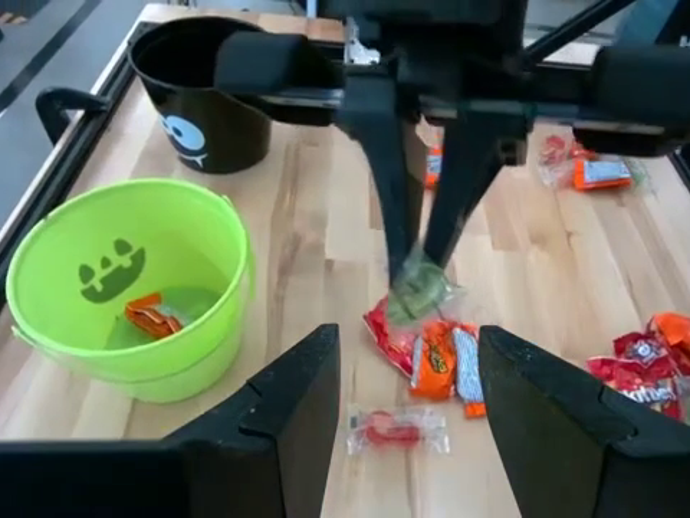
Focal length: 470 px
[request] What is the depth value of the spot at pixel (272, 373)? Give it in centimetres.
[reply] 7.9cm
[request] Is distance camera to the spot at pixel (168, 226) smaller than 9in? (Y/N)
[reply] N
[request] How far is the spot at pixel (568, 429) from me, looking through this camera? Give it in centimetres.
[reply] 6.6cm
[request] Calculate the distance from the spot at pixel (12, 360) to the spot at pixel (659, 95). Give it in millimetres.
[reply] 459mm
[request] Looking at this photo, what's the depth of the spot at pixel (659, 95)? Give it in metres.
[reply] 0.143m
